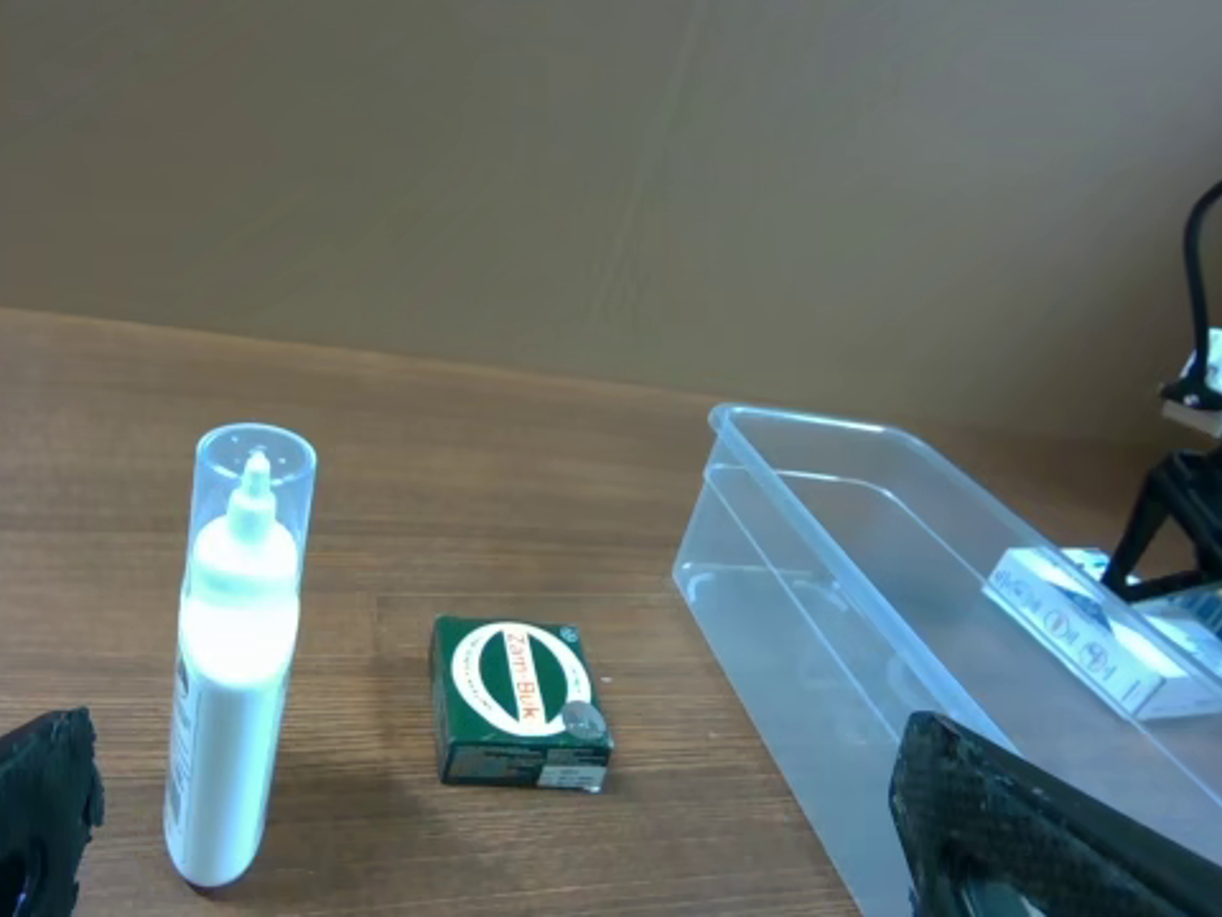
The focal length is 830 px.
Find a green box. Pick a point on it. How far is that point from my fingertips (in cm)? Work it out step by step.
Where the fingertips would meet: at (492, 753), depth ≈ 9.5 cm
Green box: at (525, 737), depth ≈ 29.9 cm
Forward = object depth - fingertip depth = 29.9 - 9.5 = 20.4 cm
Right of the fingertips ≈ 1.0 cm
Down from the fingertips ≈ 6.7 cm
Distance = sqrt(forward^2 + right^2 + down^2) = sqrt(20.4^2 + 1.0^2 + 6.7^2) = 21.5 cm
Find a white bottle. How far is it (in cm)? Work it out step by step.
Position in the image: (258, 462)
Edge pixels: (180, 649), (289, 662)
Apparent span = sqrt((289 - 180)^2 + (662 - 649)^2) = 110 px
True span ≈ 2.7 cm
Distance = focal length * true span / apparent span = 830 * 2.7 / 110 = 20.4 cm
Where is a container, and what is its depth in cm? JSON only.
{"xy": [892, 520], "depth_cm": 44.7}
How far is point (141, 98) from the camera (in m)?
0.492
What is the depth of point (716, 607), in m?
0.401
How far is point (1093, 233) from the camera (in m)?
0.691
